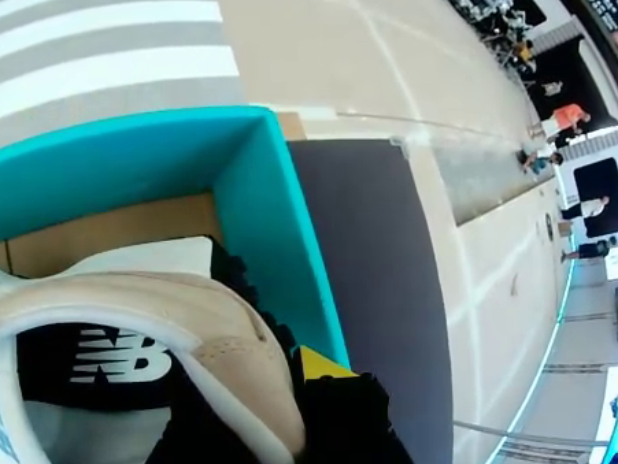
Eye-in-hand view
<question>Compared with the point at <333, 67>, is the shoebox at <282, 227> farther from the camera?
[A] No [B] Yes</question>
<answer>[A] No</answer>
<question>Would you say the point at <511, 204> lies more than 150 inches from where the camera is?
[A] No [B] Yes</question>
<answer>[A] No</answer>
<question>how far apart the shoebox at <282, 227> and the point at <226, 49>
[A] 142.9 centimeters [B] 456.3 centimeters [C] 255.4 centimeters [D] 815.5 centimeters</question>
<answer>[A] 142.9 centimeters</answer>
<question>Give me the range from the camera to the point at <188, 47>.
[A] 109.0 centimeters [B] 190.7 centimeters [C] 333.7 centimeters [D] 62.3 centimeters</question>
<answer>[A] 109.0 centimeters</answer>
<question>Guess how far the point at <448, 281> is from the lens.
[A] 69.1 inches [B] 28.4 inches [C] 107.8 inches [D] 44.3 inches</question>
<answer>[A] 69.1 inches</answer>
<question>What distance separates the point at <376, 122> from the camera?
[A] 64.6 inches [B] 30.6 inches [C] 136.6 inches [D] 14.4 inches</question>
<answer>[A] 64.6 inches</answer>
